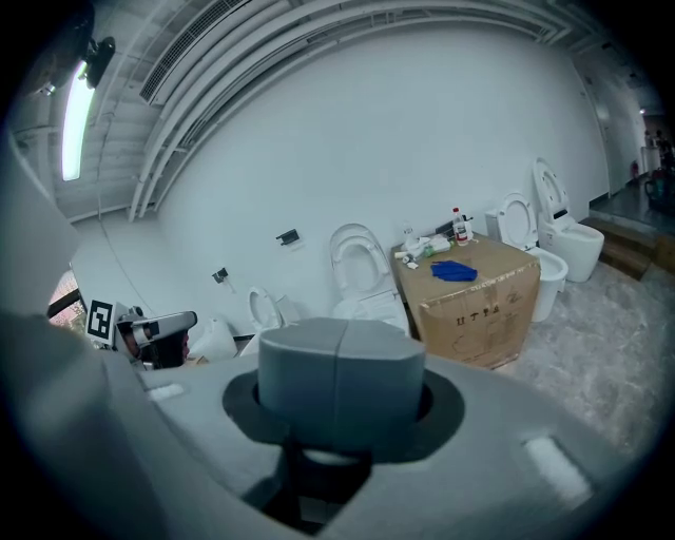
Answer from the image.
### i need the depth for the spot at pixel (215, 256)
Give it in cm.
about 170.1 centimeters

### depth of the spot at pixel (405, 222)
Give it in cm.
about 111.0 centimeters

### What's the distance to the spot at pixel (304, 186) from the camera position? Give it in cm.
about 127.1 centimeters

### Determine whether the spot at pixel (362, 147) or the spot at pixel (415, 311) is closer to the camera.
the spot at pixel (415, 311)

### In this photo, does the spot at pixel (353, 253) lie less than 70 centimeters from the point the shot was taken from? (Y/N)
N

### The spot at pixel (343, 236) — depth? Give it in cm.
about 107.6 centimeters

